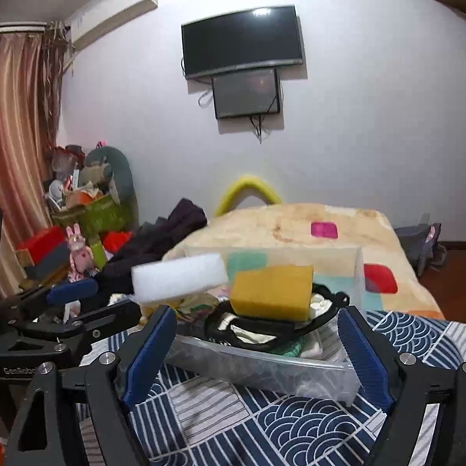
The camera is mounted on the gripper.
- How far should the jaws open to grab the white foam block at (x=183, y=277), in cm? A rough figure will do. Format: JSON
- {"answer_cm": 3}
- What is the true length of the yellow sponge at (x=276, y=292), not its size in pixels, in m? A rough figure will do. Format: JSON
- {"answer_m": 0.07}
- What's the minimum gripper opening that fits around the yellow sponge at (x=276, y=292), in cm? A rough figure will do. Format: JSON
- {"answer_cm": 4}
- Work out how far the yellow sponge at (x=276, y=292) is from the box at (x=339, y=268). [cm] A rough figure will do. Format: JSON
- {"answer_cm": 13}
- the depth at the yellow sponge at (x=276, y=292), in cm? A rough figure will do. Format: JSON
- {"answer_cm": 19}
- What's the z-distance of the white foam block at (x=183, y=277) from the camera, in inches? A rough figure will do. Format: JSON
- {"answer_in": 7}
